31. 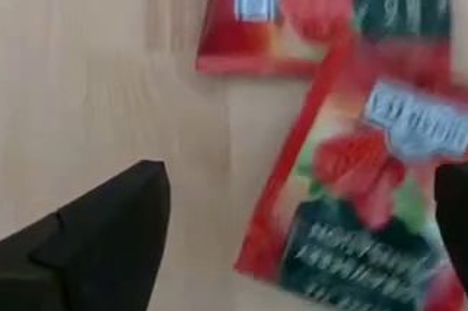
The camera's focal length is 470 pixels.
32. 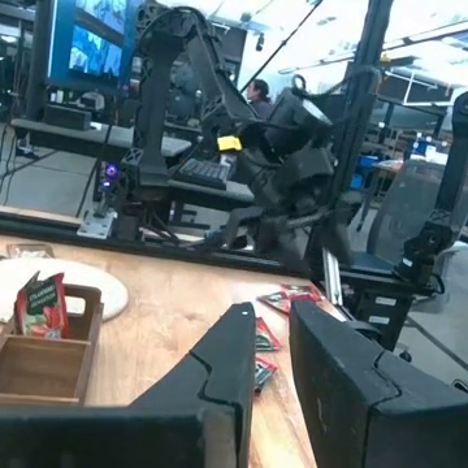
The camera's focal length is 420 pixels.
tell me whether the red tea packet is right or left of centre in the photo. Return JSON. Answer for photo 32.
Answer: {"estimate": "left"}
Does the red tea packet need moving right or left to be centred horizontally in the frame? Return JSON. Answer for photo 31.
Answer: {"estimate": "left"}
